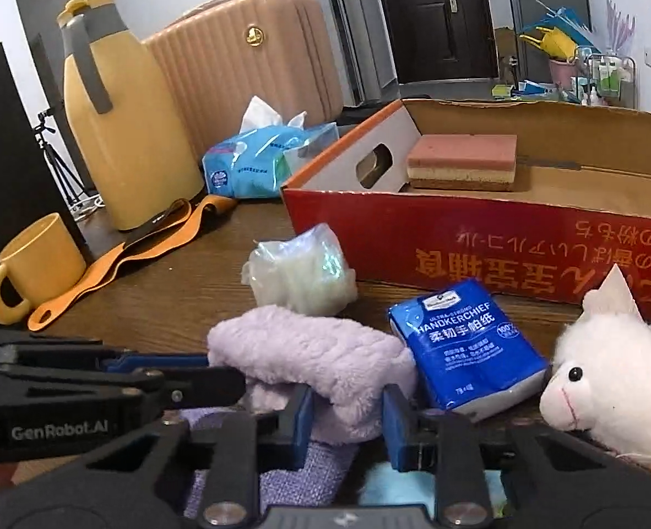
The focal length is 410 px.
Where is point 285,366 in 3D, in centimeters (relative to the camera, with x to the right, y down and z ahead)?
(-1.6, 3.9, 15.3)

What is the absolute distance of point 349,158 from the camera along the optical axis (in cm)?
32.6

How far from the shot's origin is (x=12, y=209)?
0.411 metres

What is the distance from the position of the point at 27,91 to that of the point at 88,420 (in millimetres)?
2971

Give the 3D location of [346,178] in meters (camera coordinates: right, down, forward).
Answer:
(0.016, -0.068, 0.317)

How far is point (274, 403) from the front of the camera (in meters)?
0.167

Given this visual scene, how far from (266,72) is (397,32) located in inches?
178.81

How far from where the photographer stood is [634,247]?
0.164 meters

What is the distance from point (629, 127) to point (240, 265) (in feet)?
1.279

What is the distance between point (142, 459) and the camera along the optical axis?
76 mm

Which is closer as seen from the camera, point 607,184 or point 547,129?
point 607,184

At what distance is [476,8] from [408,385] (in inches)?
190.44

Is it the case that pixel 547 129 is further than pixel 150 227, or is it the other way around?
pixel 150 227

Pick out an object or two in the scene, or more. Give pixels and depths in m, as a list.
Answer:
- red cardboard box (539,257): 0.200 m
- white-and-yellow plush alpaca (649,395): 0.110 m
- blue handkerchief pack (467,340): 0.186 m
- pink-topped sponge (462,161): 0.344 m

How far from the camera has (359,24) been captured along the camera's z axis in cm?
360.7

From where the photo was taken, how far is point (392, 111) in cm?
39.4

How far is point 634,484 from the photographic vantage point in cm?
4.9

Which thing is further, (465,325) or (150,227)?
(150,227)
